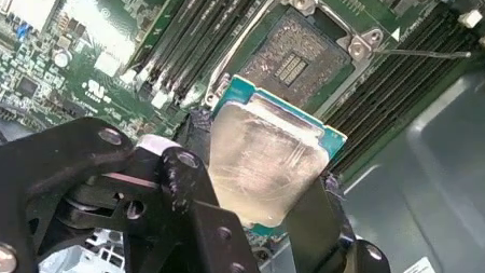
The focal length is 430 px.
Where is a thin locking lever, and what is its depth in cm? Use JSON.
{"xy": [426, 54], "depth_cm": 26.3}
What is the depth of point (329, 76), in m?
0.272
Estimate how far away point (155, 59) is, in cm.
26.5
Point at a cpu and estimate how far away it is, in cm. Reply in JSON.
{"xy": [265, 157], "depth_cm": 14.4}
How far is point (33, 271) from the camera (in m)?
0.063
